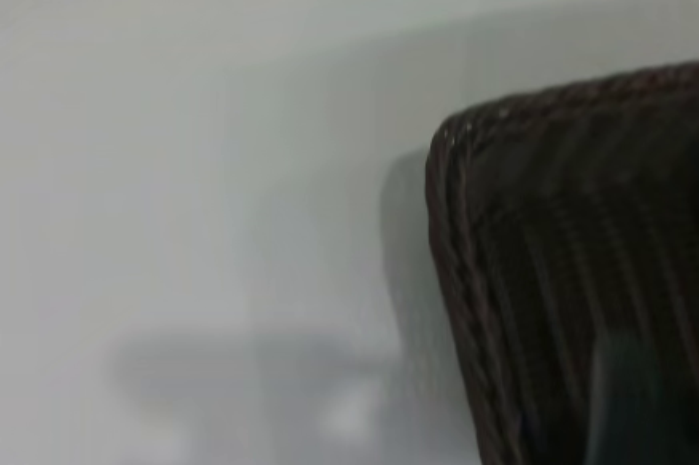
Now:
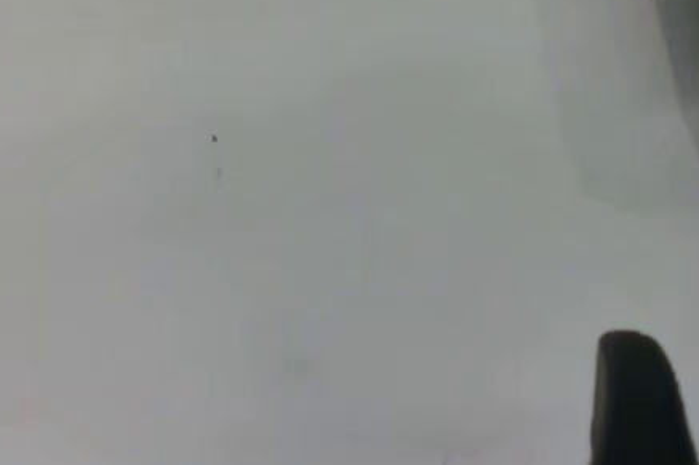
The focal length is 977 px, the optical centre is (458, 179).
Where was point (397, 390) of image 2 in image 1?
out of view
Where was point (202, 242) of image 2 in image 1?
out of view
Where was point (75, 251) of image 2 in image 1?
out of view
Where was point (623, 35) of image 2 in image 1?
[355, 383]
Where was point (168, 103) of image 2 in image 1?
out of view
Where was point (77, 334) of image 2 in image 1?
out of view
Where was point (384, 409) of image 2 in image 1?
out of view
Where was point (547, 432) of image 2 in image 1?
out of view
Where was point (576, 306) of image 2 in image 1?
out of view
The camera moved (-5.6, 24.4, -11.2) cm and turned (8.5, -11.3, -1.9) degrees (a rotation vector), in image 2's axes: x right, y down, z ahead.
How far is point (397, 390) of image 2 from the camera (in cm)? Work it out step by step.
Match in image 1: out of view, so can't triangulate
Estimated depth ~ 47.6 cm
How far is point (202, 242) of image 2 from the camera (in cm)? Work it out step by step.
Match in image 1: out of view, so can't triangulate
Estimated depth ~ 50.5 cm
